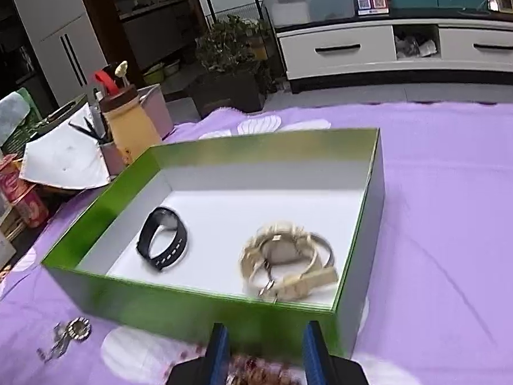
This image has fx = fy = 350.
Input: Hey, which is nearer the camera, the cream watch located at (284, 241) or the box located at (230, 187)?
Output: The cream watch
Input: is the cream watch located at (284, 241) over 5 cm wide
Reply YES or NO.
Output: YES
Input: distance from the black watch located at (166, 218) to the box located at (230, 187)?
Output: 8.6 cm
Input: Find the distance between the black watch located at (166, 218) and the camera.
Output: 37.3 cm
